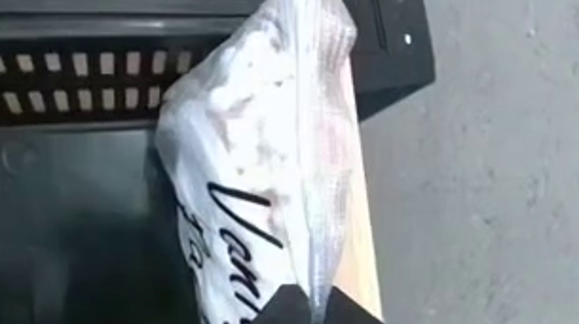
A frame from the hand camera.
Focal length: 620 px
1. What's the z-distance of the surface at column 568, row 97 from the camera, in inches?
Approximately 49.0 inches.
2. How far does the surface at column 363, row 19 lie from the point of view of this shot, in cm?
Approximately 61.3 centimeters.
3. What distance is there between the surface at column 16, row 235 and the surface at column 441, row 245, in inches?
Approximately 40.3 inches.
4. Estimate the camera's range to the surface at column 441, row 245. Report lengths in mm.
Approximately 1133 millimeters.
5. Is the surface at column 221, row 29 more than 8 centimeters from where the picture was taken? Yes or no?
Yes.
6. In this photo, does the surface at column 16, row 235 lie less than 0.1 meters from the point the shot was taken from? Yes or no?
No.
